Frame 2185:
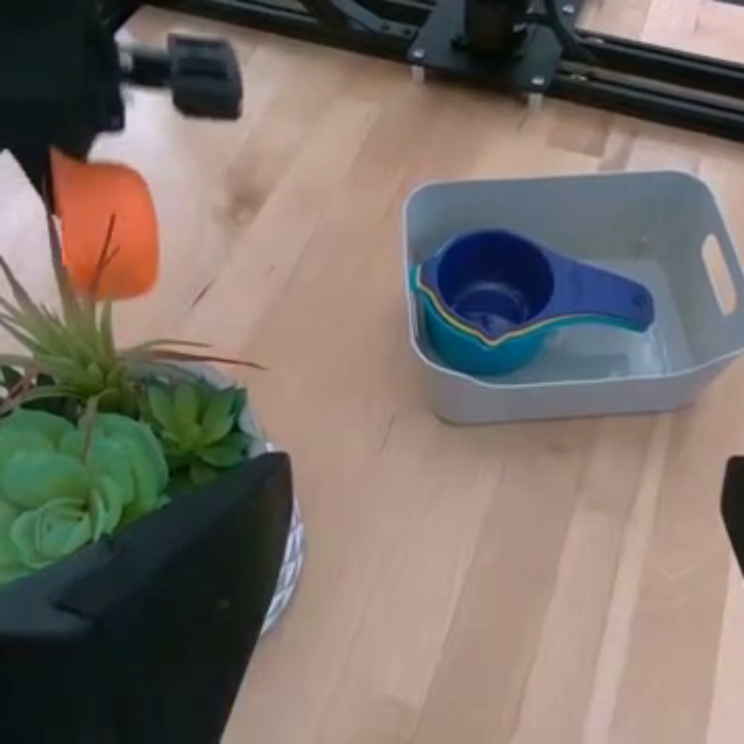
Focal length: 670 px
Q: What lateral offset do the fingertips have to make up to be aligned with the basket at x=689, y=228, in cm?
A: 15.8 cm to the right
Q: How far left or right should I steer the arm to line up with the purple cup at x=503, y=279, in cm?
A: 3.2 cm to the right
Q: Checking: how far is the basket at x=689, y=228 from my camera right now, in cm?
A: 45.1 cm
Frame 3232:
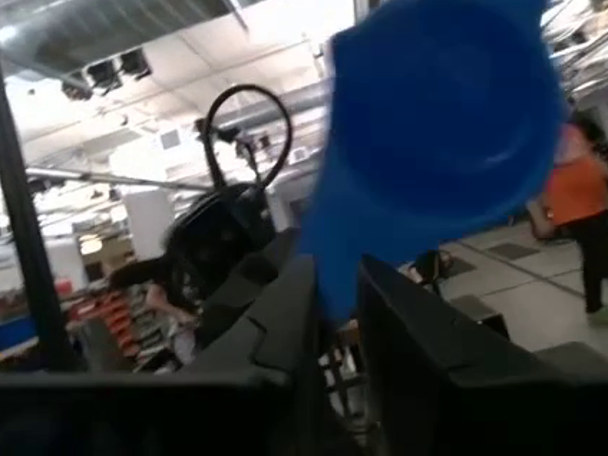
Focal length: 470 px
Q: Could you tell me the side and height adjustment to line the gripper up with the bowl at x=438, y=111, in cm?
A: 3.0 cm to the right / 3.1 cm up
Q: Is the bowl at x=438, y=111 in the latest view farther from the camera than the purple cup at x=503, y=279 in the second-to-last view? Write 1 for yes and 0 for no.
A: 0
